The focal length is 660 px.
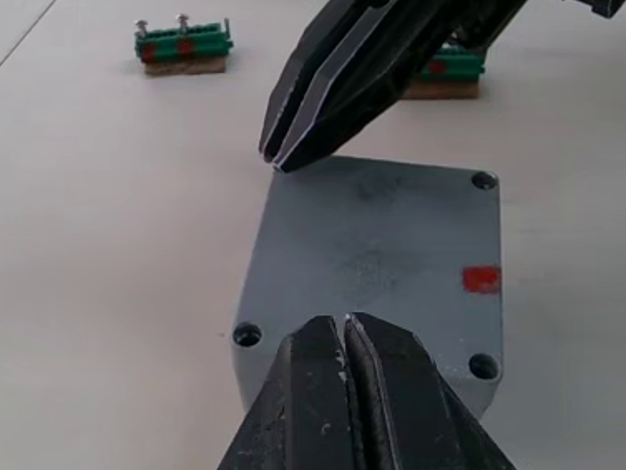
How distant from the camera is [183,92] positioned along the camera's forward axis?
1.095 ft

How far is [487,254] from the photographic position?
0.584ft

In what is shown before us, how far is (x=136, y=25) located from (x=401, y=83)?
23.7 cm

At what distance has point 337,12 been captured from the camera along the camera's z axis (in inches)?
7.83

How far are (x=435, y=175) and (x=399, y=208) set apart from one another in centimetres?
1.6

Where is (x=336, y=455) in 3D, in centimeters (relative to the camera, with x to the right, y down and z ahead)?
(0.2, 2.2, 6.2)

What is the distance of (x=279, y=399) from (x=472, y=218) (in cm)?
12.4

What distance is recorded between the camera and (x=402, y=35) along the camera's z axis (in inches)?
7.35

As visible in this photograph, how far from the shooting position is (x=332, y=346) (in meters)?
0.081

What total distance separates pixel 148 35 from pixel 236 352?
8.93 inches

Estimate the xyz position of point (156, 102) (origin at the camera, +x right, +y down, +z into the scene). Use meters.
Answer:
(-0.079, -0.066, 0.330)

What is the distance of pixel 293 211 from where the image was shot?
0.187 meters

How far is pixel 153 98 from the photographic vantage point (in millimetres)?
332

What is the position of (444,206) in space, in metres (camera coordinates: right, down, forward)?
(0.036, -0.008, 0.186)

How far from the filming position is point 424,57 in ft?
0.628

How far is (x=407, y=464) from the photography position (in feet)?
0.201
